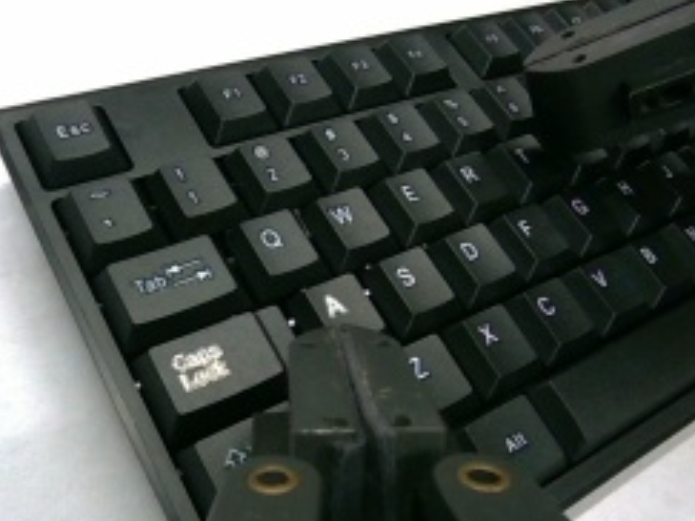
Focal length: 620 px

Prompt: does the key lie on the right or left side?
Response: left

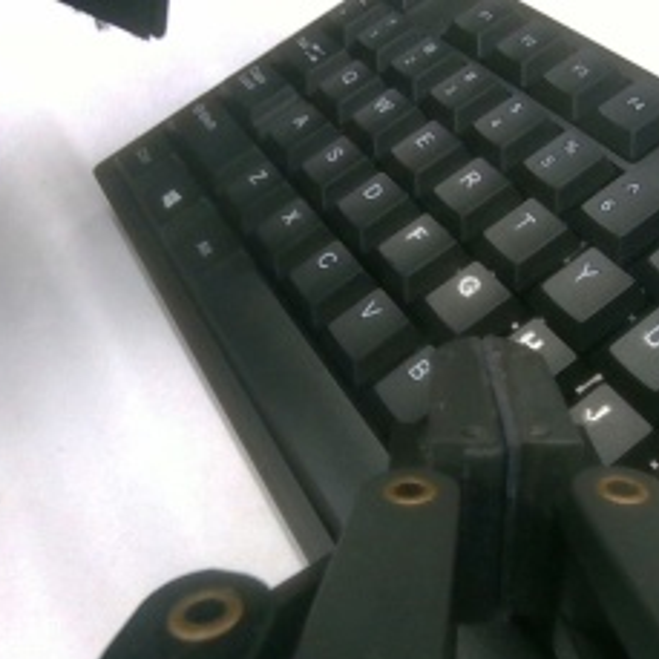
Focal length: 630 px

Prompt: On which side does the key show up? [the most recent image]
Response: right

